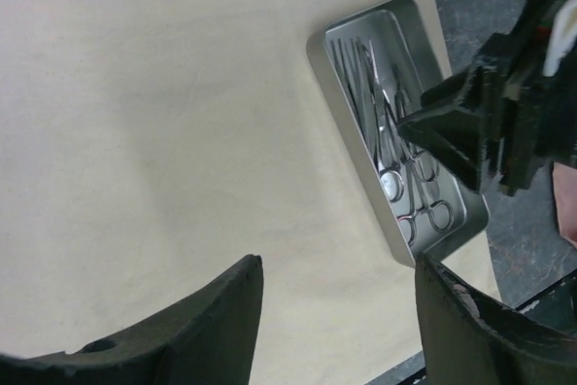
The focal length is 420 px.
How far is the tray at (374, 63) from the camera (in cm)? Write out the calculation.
Actual size ~ 20.9 cm
Opposite edges: (356, 15), (451, 252)
Apparent size = sqrt((451 - 356)**2 + (252 - 15)**2) = 255 px
Depth = focal length * actual size / apparent size = 420 * 20.9 / 255 = 34.4 cm
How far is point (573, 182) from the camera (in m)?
0.450
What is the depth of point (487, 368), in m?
0.074
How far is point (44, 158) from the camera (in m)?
0.235
